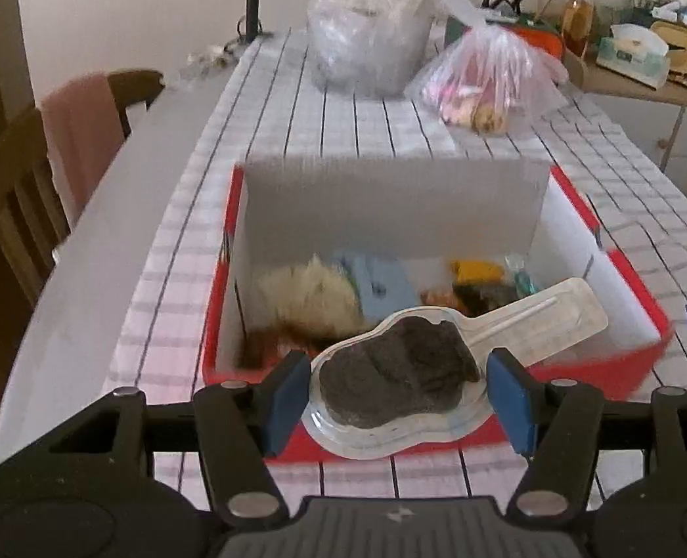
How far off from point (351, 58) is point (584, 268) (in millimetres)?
512

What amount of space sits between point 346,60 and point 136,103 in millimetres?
399

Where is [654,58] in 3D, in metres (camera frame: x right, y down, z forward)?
(0.653, -0.464, 0.813)

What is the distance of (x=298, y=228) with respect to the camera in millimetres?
417

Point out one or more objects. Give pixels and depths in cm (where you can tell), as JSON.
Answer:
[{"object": "red box", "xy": [634, 357], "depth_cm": 24.4}, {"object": "clear blister pack", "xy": [404, 383]}]

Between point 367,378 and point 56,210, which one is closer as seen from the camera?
point 367,378

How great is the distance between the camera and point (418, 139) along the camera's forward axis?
0.631 meters

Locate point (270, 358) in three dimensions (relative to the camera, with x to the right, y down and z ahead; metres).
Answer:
(-0.047, 0.051, 0.310)

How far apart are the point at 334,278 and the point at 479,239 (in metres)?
0.174

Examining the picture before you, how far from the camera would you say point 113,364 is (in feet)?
1.161

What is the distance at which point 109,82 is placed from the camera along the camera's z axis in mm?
753

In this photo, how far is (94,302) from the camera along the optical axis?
15.81 inches

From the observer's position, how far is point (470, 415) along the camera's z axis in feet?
0.472

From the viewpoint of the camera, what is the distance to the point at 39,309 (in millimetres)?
392

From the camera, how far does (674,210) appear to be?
53.3 centimetres

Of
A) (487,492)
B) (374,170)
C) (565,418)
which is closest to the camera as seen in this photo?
(565,418)

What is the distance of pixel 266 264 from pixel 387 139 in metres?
0.290

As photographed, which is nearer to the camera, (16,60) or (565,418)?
(565,418)
